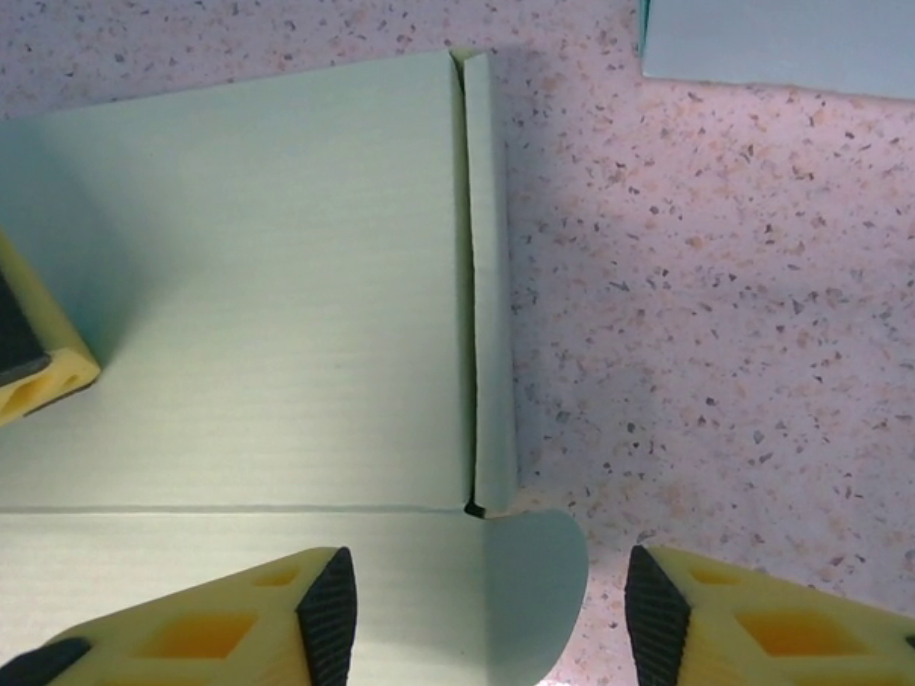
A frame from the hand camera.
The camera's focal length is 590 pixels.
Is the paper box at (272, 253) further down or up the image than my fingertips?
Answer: up
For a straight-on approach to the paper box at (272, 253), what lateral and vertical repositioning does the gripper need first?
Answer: left: 52 millimeters / up: 32 millimeters
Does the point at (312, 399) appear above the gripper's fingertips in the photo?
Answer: yes
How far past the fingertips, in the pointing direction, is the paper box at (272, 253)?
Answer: ~71 millimeters
